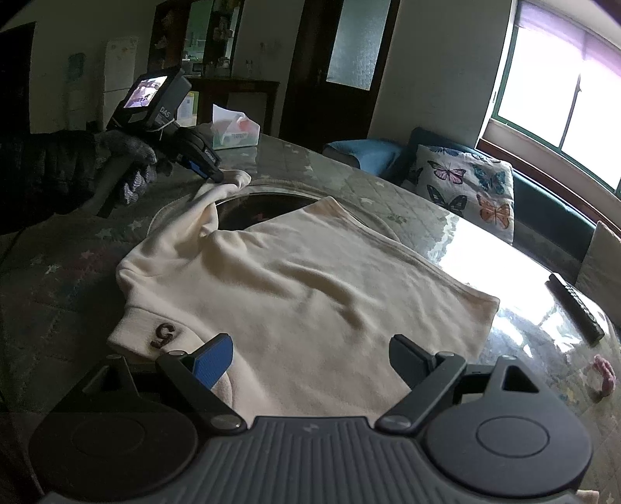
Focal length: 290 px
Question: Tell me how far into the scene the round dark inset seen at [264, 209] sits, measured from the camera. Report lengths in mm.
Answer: 391

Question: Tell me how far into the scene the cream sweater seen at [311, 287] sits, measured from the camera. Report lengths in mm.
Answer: 276

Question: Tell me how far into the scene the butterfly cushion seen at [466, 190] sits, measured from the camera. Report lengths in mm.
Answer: 1297

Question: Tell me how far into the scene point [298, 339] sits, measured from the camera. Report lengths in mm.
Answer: 219

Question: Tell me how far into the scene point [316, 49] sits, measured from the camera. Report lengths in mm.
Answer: 2032

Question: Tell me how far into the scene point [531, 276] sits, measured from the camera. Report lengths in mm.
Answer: 402

